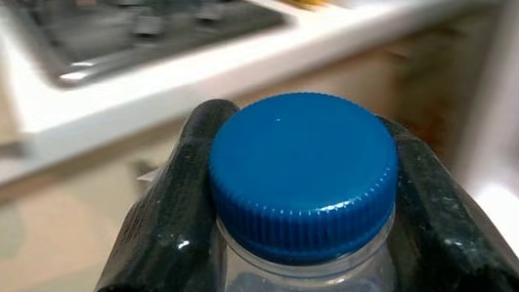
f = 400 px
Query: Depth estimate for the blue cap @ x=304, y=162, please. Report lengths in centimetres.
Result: 6.3
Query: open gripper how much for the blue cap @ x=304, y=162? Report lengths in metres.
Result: 0.029
